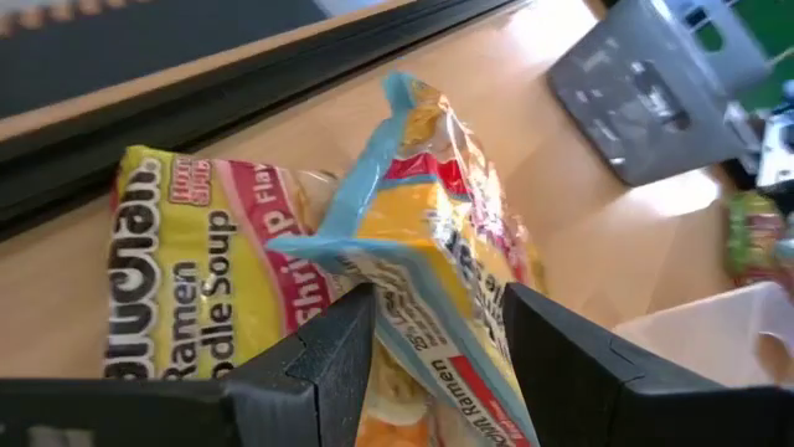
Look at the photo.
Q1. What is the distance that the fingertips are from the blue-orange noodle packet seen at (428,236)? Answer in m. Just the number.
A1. 0.019

